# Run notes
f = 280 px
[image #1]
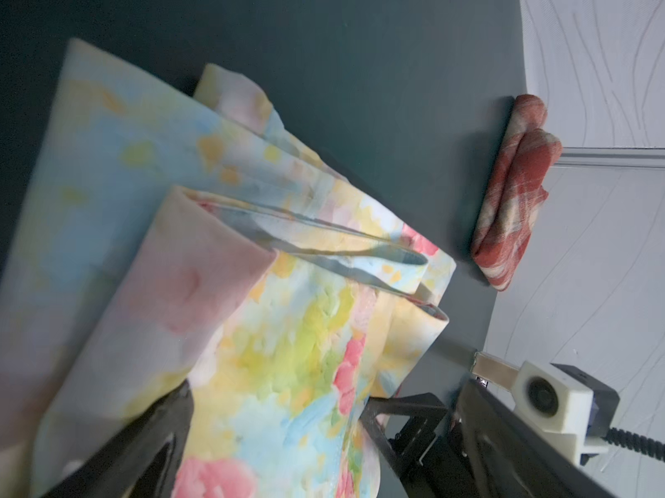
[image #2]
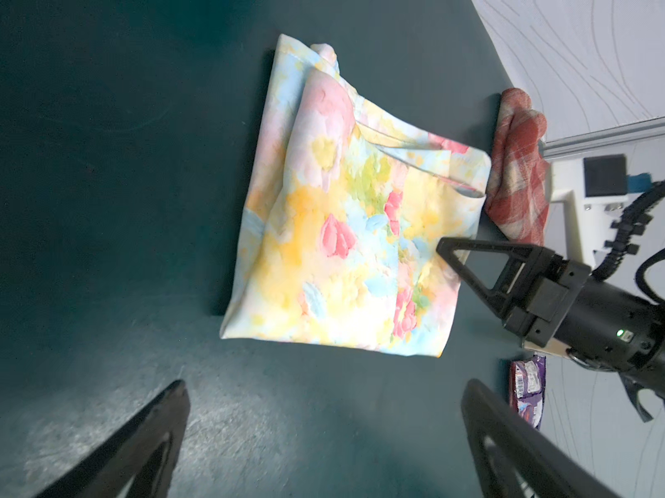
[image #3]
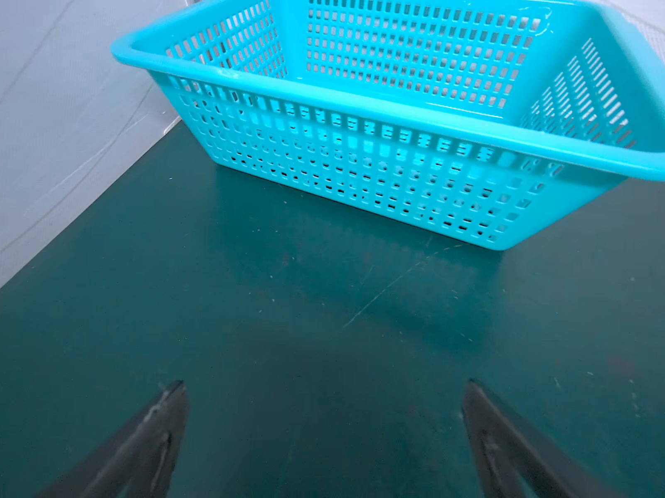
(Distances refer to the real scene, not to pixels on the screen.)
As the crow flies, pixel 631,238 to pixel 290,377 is 265 millimeters.
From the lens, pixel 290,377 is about 163 millimeters away.
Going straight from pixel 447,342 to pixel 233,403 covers 129 millimeters.
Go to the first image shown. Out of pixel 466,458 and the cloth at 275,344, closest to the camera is the cloth at 275,344.
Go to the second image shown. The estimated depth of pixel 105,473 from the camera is 60 millimeters.
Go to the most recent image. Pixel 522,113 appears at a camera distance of 303 millimeters.
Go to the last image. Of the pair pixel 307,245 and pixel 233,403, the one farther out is pixel 307,245.
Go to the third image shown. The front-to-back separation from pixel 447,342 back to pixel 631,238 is 42 millimeters.
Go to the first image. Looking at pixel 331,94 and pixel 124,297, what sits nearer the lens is pixel 124,297.
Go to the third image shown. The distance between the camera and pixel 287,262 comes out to 210 millimeters.
